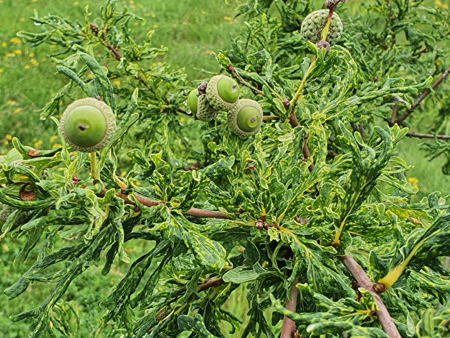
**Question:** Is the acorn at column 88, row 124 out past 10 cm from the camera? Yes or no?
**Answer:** Yes.

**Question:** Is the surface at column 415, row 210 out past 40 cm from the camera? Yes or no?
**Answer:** No.

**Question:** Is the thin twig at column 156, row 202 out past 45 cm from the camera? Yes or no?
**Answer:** No.

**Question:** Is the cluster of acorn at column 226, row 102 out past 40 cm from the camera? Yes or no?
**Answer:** No.

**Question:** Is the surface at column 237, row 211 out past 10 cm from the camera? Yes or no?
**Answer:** Yes.

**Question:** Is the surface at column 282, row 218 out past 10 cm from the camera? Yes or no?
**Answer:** Yes.

